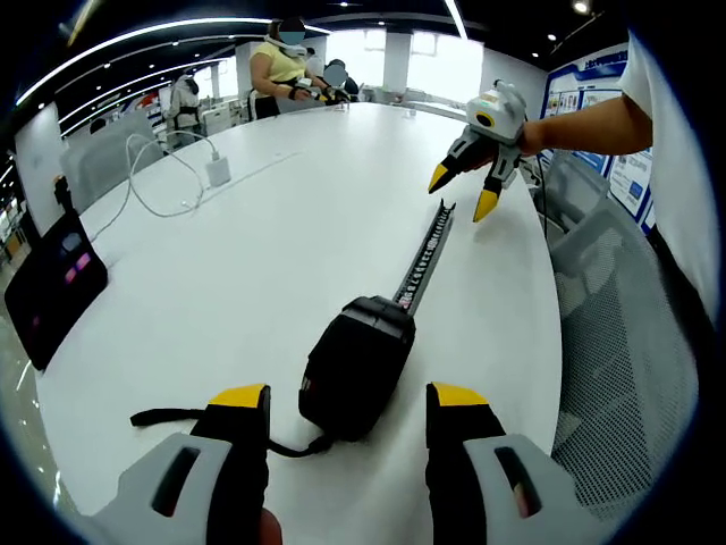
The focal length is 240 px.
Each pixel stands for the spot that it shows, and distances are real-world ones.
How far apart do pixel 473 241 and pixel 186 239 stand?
42.7 centimetres

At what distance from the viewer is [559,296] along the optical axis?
0.876ft

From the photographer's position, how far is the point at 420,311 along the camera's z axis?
23.3 centimetres

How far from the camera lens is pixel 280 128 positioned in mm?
791

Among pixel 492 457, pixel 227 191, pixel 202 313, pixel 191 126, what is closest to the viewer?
pixel 492 457

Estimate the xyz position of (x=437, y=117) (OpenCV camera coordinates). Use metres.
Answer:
(0.542, -1.069, 1.303)

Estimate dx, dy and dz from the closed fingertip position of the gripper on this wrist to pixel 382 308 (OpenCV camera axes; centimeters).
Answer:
(1.0, -4.1, 1.3)

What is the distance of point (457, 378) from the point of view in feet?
0.605

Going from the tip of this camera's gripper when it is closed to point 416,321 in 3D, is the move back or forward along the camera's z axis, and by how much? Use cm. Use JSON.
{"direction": "forward", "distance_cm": 10.9}

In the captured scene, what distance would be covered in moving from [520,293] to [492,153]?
0.702 ft

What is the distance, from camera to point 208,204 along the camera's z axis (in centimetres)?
36.2

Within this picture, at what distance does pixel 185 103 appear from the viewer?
157.6 centimetres

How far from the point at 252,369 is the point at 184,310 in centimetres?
11.3

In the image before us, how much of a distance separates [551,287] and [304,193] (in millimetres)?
419

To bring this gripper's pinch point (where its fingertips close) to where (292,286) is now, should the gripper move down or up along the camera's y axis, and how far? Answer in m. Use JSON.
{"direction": "up", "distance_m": 0.047}

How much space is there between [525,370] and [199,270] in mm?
387

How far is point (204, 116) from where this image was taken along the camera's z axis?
201.2 centimetres

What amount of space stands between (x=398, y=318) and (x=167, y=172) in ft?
2.652

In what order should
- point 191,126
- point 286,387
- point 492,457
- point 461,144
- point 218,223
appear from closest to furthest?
point 492,457 < point 286,387 < point 461,144 < point 218,223 < point 191,126

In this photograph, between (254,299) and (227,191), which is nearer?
(254,299)

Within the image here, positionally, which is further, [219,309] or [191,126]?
[191,126]

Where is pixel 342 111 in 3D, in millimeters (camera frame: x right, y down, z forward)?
(-86, -940, 1147)

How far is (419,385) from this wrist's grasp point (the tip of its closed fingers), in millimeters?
87

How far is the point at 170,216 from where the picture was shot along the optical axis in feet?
1.120

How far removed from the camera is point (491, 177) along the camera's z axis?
27.8cm

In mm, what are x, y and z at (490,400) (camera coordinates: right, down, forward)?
(119, 110, 169)

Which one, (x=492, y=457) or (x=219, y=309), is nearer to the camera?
(x=492, y=457)
